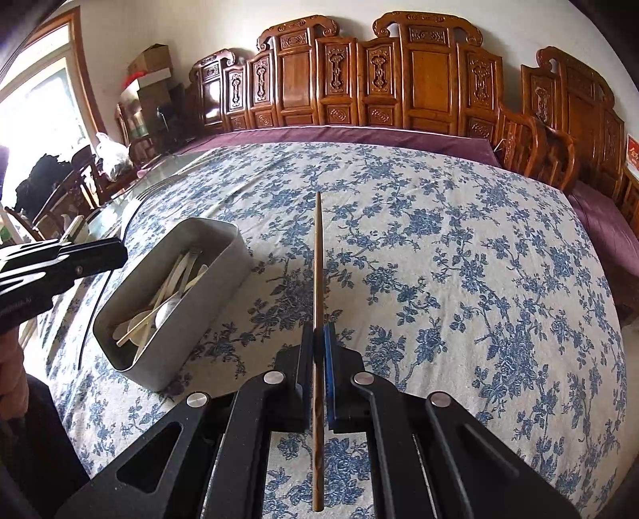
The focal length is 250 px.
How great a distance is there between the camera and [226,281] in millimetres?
253

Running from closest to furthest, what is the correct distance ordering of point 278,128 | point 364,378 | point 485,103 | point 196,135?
point 364,378 → point 485,103 → point 278,128 → point 196,135

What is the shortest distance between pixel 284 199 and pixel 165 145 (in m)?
1.683

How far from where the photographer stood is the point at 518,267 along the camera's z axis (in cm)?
23.3

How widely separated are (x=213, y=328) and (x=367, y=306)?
6.37 inches

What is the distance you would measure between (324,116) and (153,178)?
891 millimetres

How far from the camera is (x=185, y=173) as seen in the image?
611 mm

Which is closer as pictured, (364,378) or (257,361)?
(364,378)

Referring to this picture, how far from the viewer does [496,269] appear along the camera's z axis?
23.9cm

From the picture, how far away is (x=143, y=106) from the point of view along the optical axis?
1194 millimetres

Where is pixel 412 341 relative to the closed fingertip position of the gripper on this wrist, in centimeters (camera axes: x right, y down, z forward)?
(8.4, 2.8, 7.3)

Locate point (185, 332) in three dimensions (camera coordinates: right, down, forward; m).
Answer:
(-0.129, 0.062, 0.211)

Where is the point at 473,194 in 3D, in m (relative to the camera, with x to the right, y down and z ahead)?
(0.267, -0.129, 0.348)

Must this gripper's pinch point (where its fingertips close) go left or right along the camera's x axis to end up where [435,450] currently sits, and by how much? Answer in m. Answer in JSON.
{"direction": "right", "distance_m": 0.033}

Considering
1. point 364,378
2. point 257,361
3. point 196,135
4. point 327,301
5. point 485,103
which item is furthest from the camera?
point 196,135

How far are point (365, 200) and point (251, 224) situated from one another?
178 mm

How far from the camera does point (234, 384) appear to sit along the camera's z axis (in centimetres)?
19.6

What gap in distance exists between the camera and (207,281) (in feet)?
0.742

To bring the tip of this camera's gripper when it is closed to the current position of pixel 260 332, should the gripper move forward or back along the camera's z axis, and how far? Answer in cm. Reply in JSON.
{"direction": "forward", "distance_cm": 10.2}

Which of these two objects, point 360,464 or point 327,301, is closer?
point 360,464

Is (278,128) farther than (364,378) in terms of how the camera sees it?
Yes

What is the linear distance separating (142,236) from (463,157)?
0.971 m

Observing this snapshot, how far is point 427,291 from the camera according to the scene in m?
0.237

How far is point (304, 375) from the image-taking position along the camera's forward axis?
0.268 feet

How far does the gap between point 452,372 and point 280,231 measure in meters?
0.272

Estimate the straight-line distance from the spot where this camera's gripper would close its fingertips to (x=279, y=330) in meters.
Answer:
0.111

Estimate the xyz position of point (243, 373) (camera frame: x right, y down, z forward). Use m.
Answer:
(-0.068, 0.095, 0.204)
